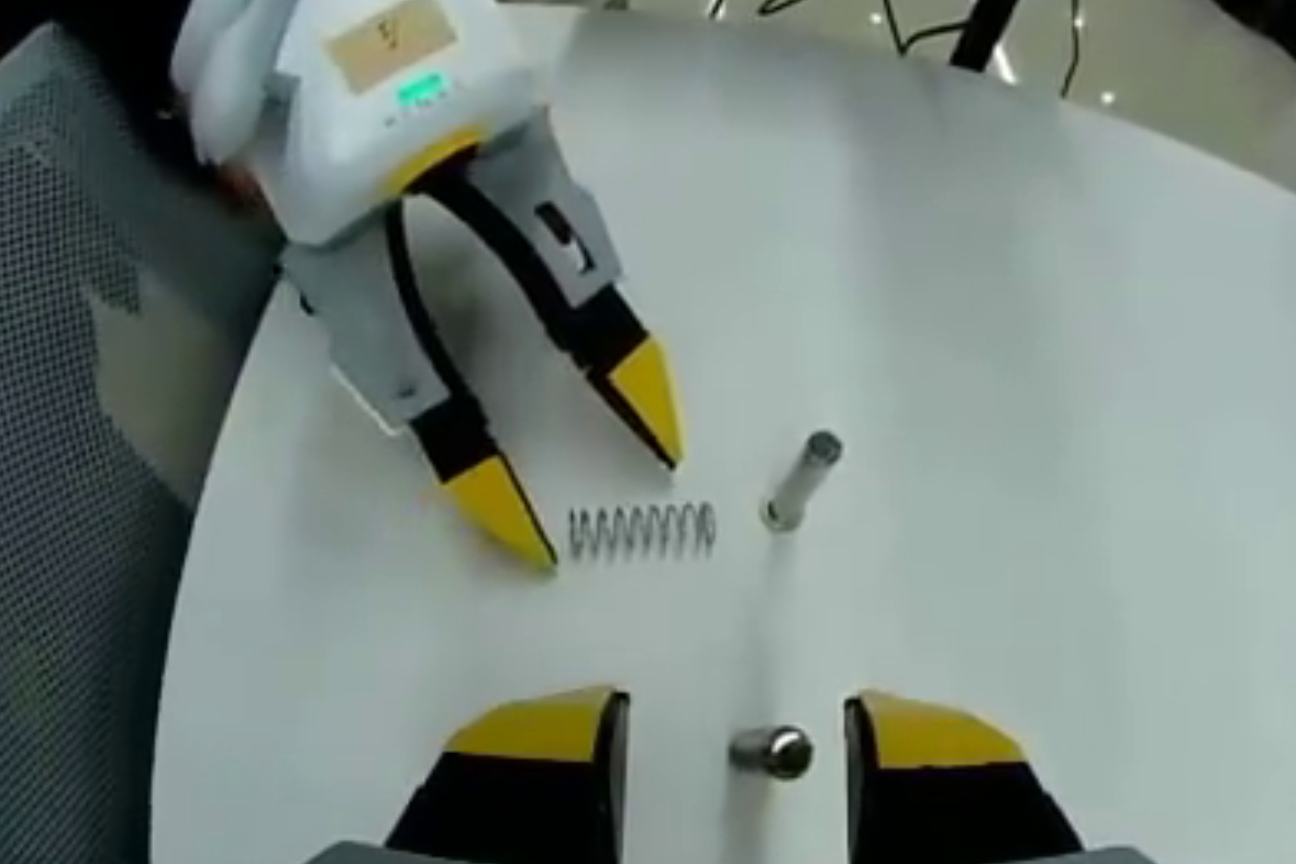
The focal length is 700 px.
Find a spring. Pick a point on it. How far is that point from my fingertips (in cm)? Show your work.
Where the fingertips would meet: pixel (742, 715), depth ≈ 12.5 cm
Spring: pixel (634, 529), depth ≈ 25.1 cm
Ahead = object depth - fingertip depth = 25.1 - 12.5 = 12.6 cm
Right of the fingertips ≈ -3.6 cm
Down from the fingertips ≈ -1.3 cm
Total distance = √(ahead² + right² + down²) = √(12.6² + (-3.6)² + (-1.3)²) = 13.2 cm
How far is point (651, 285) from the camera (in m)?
0.306
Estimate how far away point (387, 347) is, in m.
0.186
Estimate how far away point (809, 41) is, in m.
0.430
